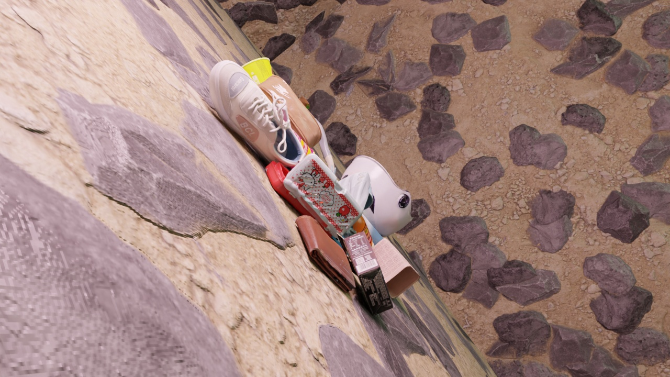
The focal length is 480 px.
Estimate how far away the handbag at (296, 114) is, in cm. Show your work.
Edge pixels: (268, 78), (318, 142)
Actual span across the view: about 20.5 cm
Apparent span = sqrt((318 - 268)^2 + (142 - 78)^2) = 81 px
Depth = focal length * actual span / apparent span = 480 * 20.5 / 81 = 121.5 cm
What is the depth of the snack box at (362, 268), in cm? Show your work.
Edge pixels: (351, 234), (384, 311)
Actual span across the view: about 15.4 cm
Apparent span = sqrt((384 - 351)^2 + (311 - 234)^2) = 84 px
Depth = focal length * actual span / apparent span = 480 * 15.4 / 84 = 88.0 cm
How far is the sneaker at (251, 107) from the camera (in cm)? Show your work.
Edge pixels: (210, 71), (303, 157)
Actual span across the view: about 22.7 cm
Apparent span = sqrt((303 - 210)^2 + (157 - 71)^2) = 127 px
Depth = focal length * actual span / apparent span = 480 * 22.7 / 127 = 85.8 cm
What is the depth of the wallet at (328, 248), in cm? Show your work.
Edge pixels: (296, 220), (355, 285)
Actual span across the view: about 14.7 cm
Apparent span = sqrt((355 - 296)^2 + (285 - 220)^2) = 88 px
Depth = focal length * actual span / apparent span = 480 * 14.7 / 88 = 80.2 cm
